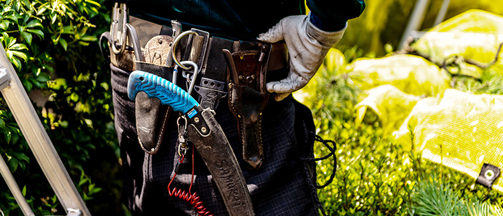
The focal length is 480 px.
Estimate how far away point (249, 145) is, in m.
0.915
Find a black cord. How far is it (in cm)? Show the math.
Pixel: (325, 157)
Opposite edges: (320, 136), (327, 185)
Size in the image = √((327 − 320)² + (185 − 136)²) = 49 px
True size ≈ 10.7 cm
Depth = focal length × true size / size in the image = 480 × 10.7 / 49 = 104.8 cm
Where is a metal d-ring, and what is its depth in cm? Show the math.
Pixel: (176, 43)
Opposite edges: (176, 64), (184, 31)
Size in the image = √((184 − 176)² + (64 − 31)²) = 34 px
True size ≈ 6.1 cm
Depth = focal length × true size / size in the image = 480 × 6.1 / 34 = 86.1 cm
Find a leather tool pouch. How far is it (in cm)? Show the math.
Pixel: (249, 100)
Opposite edges: (248, 51), (251, 168)
Size in the image = √((251 − 248)² + (168 − 51)²) = 117 px
True size ≈ 22.1 cm
Depth = focal length × true size / size in the image = 480 × 22.1 / 117 = 90.7 cm
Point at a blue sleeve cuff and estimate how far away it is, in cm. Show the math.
Pixel: (326, 23)
Opposite edges: (309, 19), (345, 27)
Size in the image = √((345 − 309)² + (27 − 19)²) = 37 px
True size ≈ 6.4 cm
Depth = focal length × true size / size in the image = 480 × 6.4 / 37 = 83.0 cm
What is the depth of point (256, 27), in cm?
91.7
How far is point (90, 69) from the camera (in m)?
1.342
